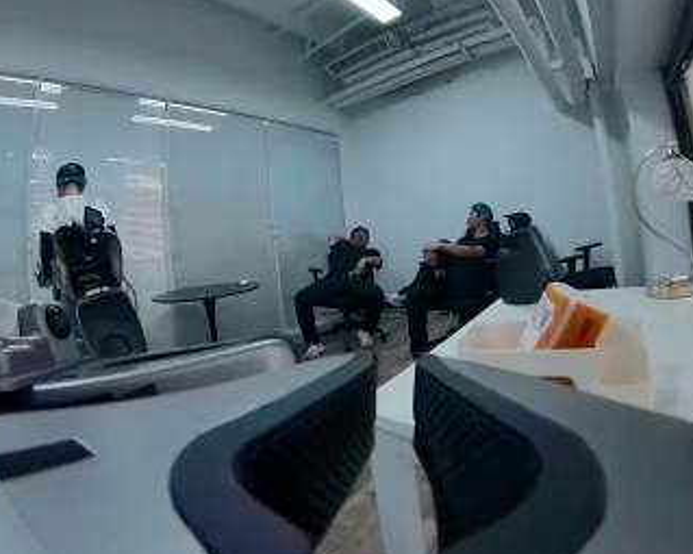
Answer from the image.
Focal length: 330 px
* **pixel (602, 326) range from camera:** 0.33 m
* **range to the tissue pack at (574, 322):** 0.34 m
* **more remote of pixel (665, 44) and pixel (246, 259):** pixel (246, 259)
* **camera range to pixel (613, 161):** 1.93 m
